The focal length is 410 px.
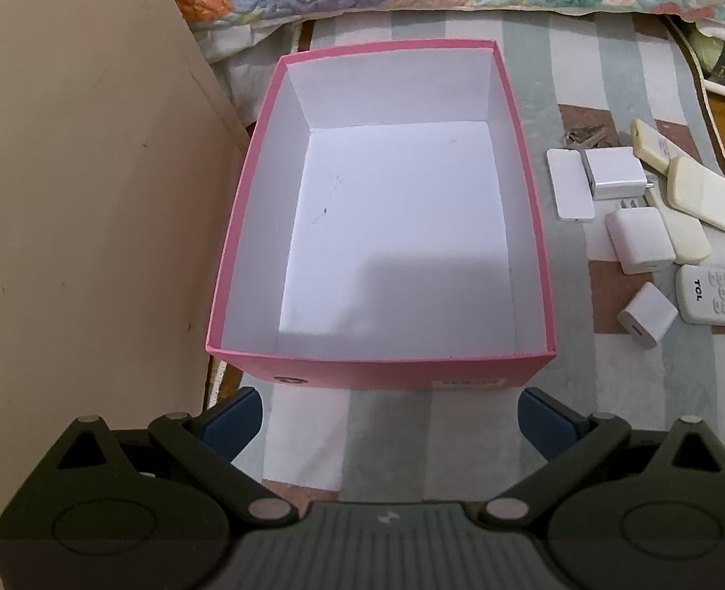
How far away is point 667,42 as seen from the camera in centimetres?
35.5

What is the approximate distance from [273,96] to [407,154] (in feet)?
0.479

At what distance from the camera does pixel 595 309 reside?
0.308 m

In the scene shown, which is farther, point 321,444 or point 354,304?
point 354,304

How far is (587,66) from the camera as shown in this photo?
391mm

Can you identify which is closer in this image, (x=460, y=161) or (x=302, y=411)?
(x=302, y=411)

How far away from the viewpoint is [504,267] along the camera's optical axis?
33.3 centimetres

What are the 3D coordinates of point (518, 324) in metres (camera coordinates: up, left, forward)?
(-0.023, -0.120, 0.297)

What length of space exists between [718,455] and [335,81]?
1.328ft

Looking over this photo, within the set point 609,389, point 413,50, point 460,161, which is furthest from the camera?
point 460,161

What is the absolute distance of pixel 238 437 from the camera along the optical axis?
122mm

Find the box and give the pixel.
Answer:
(381, 358)

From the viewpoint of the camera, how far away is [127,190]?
0.245m

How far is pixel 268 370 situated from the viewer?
0.907 ft

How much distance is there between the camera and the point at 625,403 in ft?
0.902

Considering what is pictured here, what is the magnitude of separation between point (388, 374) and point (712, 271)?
327 mm

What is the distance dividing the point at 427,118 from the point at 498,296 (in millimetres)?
208

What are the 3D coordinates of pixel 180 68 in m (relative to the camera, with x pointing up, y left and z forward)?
(0.191, 0.158, 0.282)
